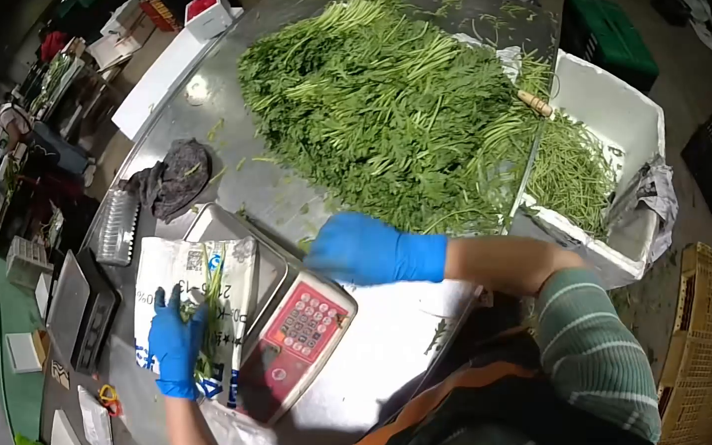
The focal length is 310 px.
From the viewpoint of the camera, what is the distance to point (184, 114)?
0.830 m

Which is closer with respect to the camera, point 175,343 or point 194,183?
point 175,343

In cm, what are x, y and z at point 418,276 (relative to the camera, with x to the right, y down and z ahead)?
(6.8, 5.8, 32.1)

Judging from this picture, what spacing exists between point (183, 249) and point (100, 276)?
46.3 centimetres

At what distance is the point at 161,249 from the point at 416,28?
0.681 meters

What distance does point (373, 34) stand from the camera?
1.751ft

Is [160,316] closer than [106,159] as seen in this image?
Yes

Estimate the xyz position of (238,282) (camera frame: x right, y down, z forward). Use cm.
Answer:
(-19.2, 10.2, 47.2)

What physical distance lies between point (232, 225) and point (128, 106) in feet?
6.819

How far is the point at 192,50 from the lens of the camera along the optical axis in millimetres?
1558

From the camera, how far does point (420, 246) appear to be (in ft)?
1.073

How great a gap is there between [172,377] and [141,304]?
0.288m

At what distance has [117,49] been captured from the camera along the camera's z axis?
2831mm

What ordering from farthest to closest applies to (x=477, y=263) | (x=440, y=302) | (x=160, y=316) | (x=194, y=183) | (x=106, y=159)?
(x=106, y=159)
(x=194, y=183)
(x=440, y=302)
(x=160, y=316)
(x=477, y=263)

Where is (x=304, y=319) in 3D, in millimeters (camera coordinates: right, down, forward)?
(-85, 164, 492)

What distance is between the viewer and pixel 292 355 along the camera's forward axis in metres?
0.481

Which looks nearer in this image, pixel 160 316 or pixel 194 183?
pixel 160 316

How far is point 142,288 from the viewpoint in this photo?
49.8cm

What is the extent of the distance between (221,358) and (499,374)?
0.414 metres

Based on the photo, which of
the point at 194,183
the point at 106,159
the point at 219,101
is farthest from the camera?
the point at 106,159

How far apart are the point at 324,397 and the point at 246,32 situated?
112.5cm

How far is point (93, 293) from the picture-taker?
60.9cm

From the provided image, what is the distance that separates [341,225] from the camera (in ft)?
1.104
